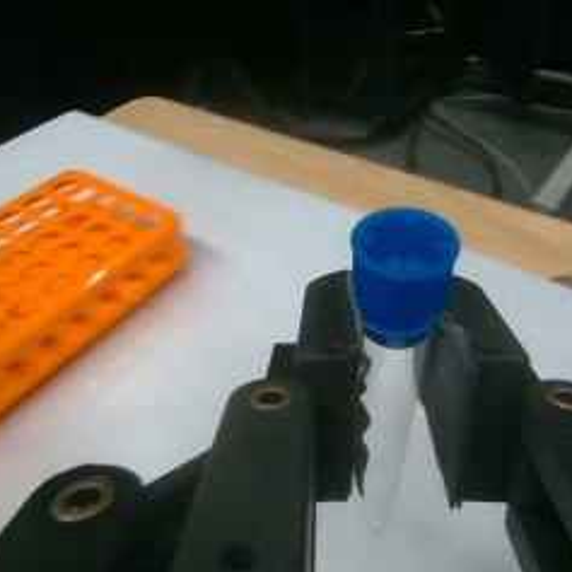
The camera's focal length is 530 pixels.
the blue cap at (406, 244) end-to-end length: 2 cm
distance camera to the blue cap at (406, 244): 7 cm
